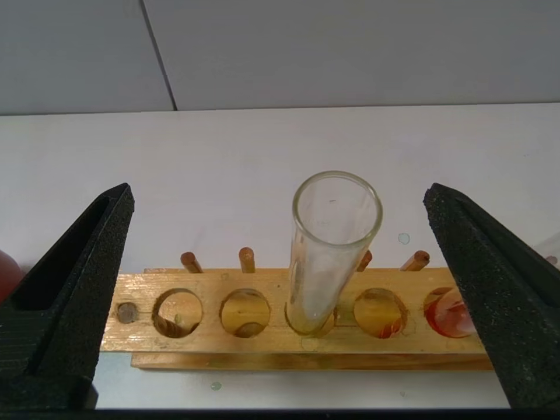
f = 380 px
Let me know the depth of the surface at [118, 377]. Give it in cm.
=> 23.5 cm
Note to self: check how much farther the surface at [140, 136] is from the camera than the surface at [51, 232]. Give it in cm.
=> 4.8 cm
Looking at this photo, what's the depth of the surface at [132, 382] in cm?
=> 23.4 cm
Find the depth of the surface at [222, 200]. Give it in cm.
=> 30.2 cm
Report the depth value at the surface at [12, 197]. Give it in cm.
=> 30.0 cm
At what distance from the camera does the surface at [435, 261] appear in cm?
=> 28.0 cm
